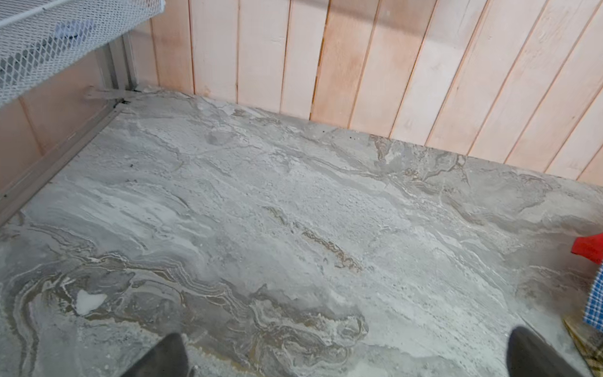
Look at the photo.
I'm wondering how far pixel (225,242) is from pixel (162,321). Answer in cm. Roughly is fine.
~8 cm
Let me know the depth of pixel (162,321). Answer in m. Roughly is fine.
0.29 m or so.
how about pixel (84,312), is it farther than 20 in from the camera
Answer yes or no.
No.
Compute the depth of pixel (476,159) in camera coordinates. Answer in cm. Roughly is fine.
It's roughly 48 cm from the lens.
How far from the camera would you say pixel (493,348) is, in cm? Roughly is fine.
Pixel (493,348) sits about 29 cm away.
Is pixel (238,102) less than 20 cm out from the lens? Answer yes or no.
No.
